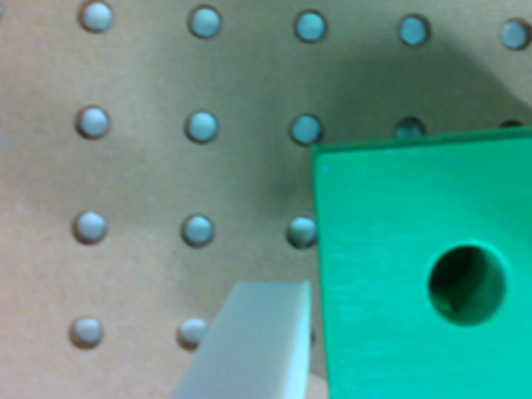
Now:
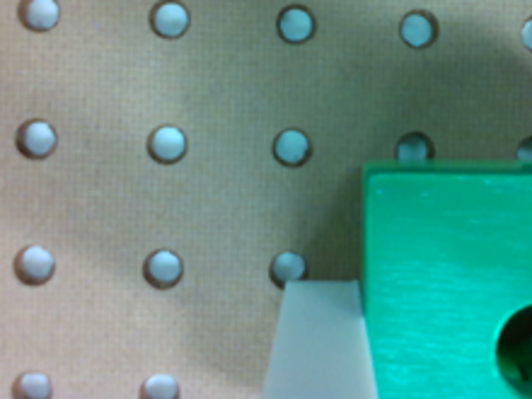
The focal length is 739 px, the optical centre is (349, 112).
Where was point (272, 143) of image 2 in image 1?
[289, 127]
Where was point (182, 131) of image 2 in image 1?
[214, 116]
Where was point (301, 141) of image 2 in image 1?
[313, 124]
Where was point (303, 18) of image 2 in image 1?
[316, 21]
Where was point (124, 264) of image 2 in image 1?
[165, 227]
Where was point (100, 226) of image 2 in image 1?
[145, 195]
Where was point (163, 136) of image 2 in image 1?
[198, 120]
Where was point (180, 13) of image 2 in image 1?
[213, 17]
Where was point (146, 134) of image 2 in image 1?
[184, 118]
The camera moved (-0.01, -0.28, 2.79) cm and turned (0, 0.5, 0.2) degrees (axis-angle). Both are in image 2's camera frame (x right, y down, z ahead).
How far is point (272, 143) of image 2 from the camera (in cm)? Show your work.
In image 1: (289, 127)
Lens distortion: small
With the camera's turn undone = (289, 127) rotated by (0, -0.5, -0.2) degrees = (283, 127)
Disparity in y = 127 - 143 = -16 px
Pixels from centre = 127 - 112 = 15 px
Depth = (focal length * move down - pixels from centre * move ahead) / disparity = (739 * (-0.28) - 15 * 2.79) / (-16) = (-206.92 - 41.85) / (-16) = -248.77 / (-16) = 15.5 cm
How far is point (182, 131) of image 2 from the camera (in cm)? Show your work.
In image 1: (214, 116)
Lens distortion: small
With the camera's turn undone = (214, 116) rotated by (0, -0.5, -0.2) degrees = (207, 116)
Disparity in x = 207 - 182 = 25 px
Pixels from centre = 207 - 349 = -142 px
Depth = (focal length * move right - pixels from centre * move ahead) / disparity = (739 * (-0.01) - (-142) * 2.79) / 25 = (-7.39 - (-396.18)) / 25 = 388.79 / 25 = 15.6 cm
